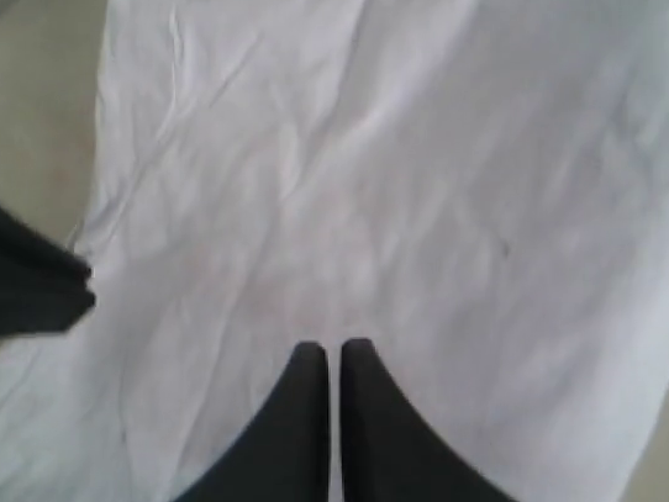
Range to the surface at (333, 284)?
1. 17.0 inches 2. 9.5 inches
2
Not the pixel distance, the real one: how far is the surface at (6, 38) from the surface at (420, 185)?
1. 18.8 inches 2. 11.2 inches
2
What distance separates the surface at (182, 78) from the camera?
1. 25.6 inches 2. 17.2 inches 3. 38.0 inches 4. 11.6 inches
4
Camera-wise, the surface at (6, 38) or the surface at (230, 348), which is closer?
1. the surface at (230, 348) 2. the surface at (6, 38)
1
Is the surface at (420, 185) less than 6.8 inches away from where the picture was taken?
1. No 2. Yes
1
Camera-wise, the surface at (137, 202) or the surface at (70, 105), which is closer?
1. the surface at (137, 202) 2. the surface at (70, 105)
1
